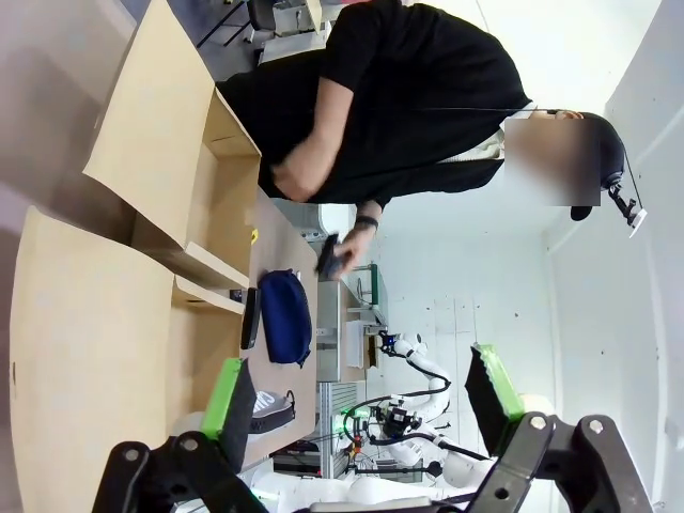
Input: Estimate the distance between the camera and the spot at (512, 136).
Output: 73cm
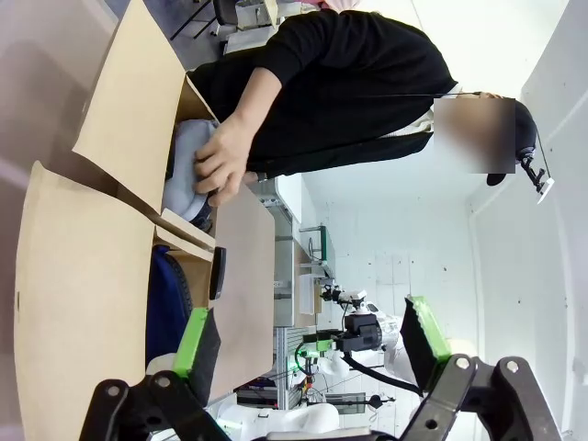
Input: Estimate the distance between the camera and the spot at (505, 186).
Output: 244cm
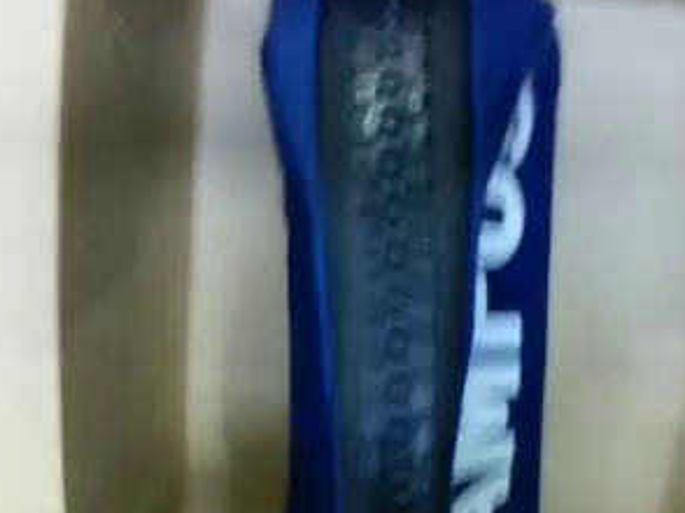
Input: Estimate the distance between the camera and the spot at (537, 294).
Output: 23cm
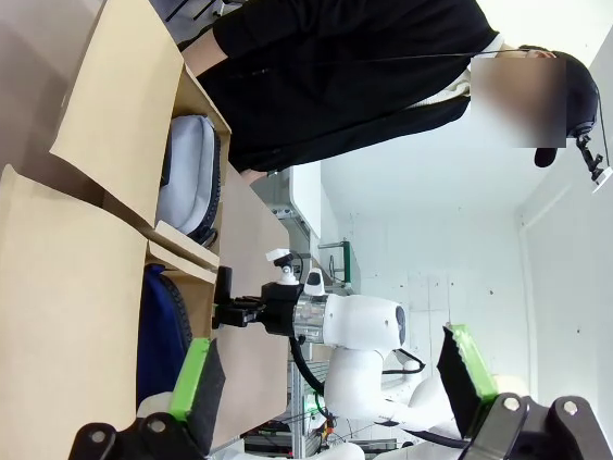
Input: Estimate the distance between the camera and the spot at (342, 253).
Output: 233cm
